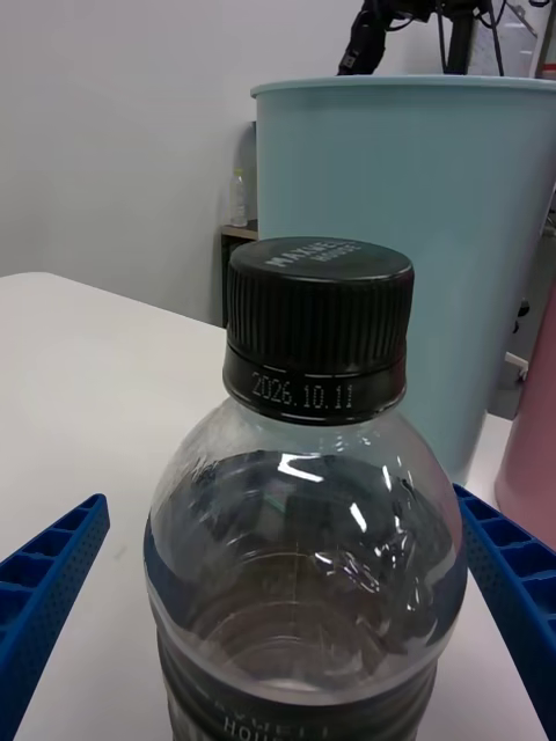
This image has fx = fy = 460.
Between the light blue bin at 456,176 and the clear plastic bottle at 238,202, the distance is 169.1 cm.
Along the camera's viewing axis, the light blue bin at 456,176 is 17.9 cm out.
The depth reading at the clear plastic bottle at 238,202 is 175.1 cm.
